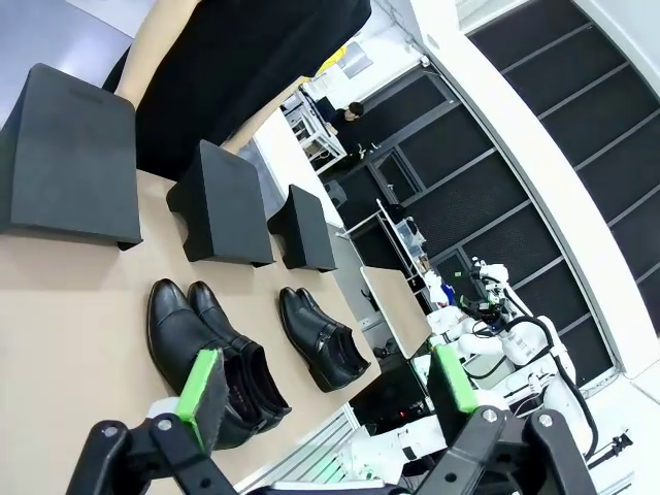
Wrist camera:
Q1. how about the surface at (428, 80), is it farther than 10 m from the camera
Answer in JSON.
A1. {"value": false}

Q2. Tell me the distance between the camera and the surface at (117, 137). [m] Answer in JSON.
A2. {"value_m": 0.49}

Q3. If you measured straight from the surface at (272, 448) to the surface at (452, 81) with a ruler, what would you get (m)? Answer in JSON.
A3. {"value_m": 4.85}

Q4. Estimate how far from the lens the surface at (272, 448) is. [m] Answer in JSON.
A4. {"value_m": 0.58}

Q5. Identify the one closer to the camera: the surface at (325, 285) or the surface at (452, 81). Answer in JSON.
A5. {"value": "surface at (325, 285)"}

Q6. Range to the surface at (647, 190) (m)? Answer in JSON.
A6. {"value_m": 3.02}

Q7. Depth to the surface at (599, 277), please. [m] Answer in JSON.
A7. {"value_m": 3.27}

